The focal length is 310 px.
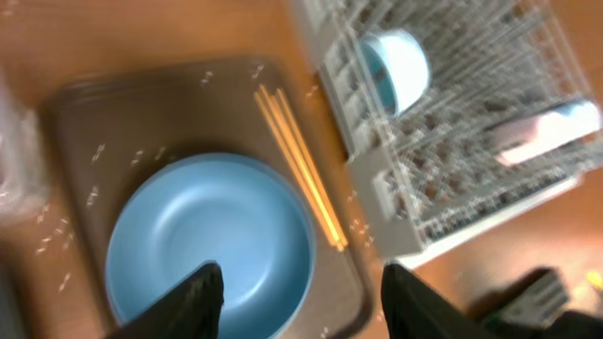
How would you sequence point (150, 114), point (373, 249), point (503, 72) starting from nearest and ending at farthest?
point (150, 114) < point (373, 249) < point (503, 72)

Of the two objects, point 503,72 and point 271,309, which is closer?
point 271,309

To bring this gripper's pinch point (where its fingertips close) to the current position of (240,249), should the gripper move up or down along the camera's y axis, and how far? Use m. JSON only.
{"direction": "down", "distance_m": 0.063}

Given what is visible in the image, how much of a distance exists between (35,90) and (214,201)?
235 millimetres

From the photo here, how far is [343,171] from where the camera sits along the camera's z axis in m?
0.45

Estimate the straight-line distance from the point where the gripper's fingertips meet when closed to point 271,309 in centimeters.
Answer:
29.0

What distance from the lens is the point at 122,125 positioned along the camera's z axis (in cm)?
36.4

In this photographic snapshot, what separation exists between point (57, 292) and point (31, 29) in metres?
0.30

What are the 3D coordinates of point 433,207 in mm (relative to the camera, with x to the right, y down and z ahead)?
(206, 60, 484)

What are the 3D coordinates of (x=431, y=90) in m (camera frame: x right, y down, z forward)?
(0.228, -0.141, 0.543)

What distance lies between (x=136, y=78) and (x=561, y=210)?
2.609 ft

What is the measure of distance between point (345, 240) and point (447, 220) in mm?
182

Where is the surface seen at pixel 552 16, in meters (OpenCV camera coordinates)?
(0.586, -0.363, 0.715)

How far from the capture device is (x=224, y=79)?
1.399ft

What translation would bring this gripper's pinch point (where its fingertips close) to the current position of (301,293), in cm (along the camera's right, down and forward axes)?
(-0.3, 10.9, 25.7)

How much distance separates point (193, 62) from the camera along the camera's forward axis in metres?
0.42

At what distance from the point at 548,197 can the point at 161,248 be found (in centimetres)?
71.0

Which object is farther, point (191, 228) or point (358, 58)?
point (358, 58)

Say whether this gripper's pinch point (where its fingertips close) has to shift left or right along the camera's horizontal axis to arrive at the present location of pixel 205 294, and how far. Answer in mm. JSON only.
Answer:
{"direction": "left", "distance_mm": 24}

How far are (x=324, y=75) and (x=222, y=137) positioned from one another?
171mm

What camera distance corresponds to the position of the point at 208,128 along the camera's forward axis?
1.313 ft

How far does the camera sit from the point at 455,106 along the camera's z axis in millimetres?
558

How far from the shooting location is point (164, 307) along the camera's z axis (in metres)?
0.07

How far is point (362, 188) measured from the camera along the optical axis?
1.391 ft

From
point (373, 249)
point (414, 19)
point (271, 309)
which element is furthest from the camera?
point (414, 19)

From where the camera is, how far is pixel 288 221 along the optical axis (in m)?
0.39

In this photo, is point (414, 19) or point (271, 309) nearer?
point (271, 309)
